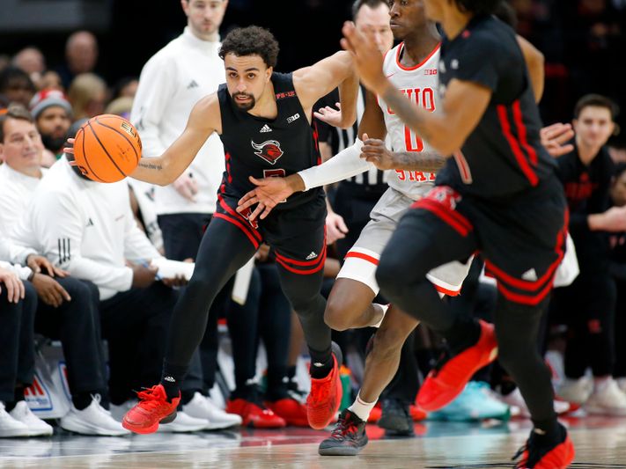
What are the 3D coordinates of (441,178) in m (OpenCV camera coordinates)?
(0.56, -0.25, 9.62)

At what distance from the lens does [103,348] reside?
580 inches

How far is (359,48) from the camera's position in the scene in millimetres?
8805

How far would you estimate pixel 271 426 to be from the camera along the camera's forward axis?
610 inches

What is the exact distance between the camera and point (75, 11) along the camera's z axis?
27.1m

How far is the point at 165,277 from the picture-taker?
14374 millimetres

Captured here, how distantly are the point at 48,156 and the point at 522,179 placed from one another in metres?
8.10

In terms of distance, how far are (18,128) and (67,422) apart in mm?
2179

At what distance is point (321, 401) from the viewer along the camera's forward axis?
1248 centimetres

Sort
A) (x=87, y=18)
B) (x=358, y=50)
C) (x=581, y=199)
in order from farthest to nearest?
(x=87, y=18) > (x=581, y=199) > (x=358, y=50)

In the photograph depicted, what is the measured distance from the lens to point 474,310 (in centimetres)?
1805

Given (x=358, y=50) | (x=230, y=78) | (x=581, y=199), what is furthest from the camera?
(x=581, y=199)

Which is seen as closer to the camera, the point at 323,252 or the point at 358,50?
the point at 358,50

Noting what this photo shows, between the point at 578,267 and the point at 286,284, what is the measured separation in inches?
295

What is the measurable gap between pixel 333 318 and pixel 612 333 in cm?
829

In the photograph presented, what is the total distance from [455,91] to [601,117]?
10646 millimetres

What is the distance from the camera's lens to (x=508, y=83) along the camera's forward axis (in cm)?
875

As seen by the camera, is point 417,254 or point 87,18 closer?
point 417,254

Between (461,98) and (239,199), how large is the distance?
351 centimetres

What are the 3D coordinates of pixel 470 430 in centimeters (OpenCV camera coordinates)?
(114, 142, 1578)

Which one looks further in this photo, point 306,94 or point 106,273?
point 106,273

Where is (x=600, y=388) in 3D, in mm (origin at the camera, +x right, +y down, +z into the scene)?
(2556, 1372, 19488)

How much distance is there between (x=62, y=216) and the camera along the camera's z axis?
14.2 meters
